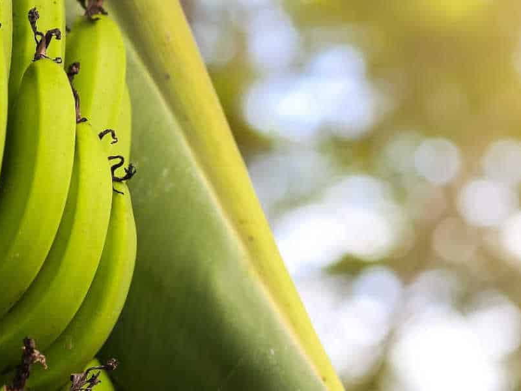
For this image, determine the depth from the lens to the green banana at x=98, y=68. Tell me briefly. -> Roughly 0.688 metres from the viewpoint.
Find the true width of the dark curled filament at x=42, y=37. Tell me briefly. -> 0.014 metres or so.
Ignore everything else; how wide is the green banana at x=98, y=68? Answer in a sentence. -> I'd say 0.035 metres.
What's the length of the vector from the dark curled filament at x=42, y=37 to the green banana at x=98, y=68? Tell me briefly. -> Approximately 0.070 metres.
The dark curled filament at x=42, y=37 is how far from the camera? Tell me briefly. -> Around 0.622 metres.
